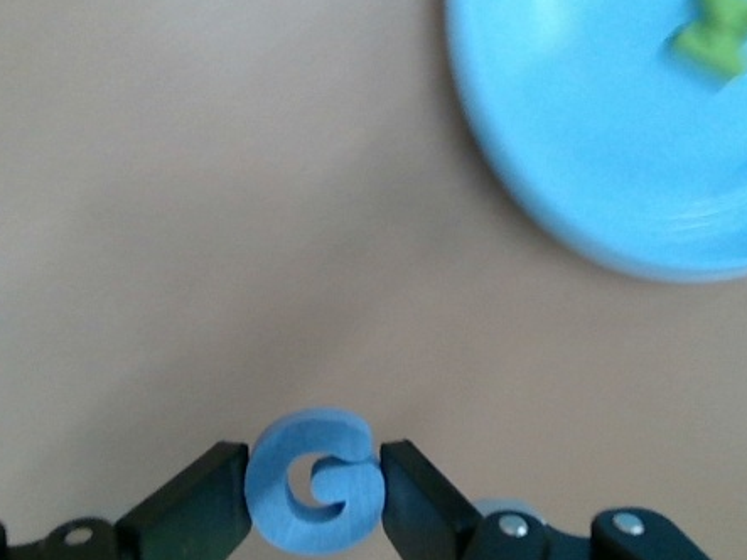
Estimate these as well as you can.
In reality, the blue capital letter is 3.0 cm wide.
